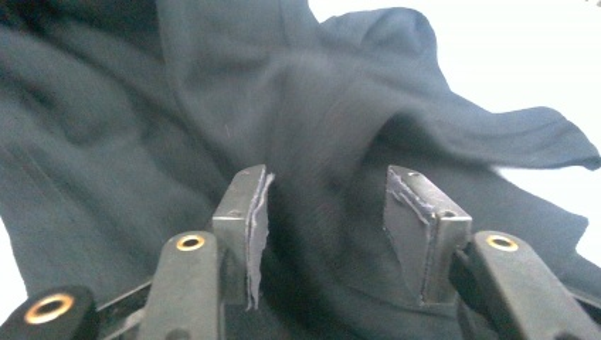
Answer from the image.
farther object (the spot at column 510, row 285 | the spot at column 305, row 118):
The spot at column 305, row 118
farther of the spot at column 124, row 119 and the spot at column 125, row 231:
The spot at column 124, row 119
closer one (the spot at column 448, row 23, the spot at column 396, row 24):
The spot at column 396, row 24
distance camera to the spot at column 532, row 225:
17.1 cm
